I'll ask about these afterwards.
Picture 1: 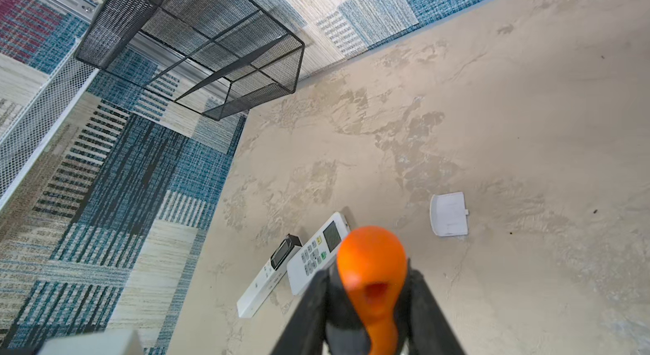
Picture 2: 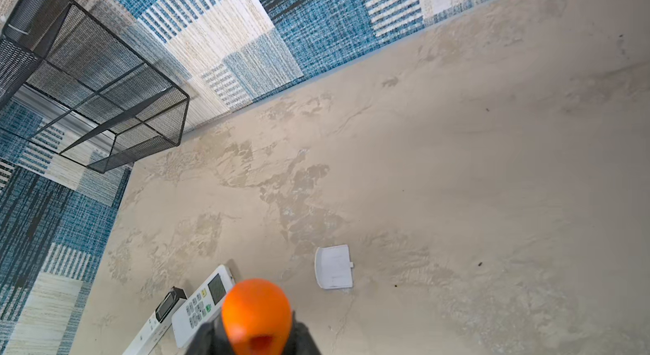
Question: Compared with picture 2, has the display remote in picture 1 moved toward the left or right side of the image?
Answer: Right

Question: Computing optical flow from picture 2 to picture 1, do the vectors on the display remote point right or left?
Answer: Right

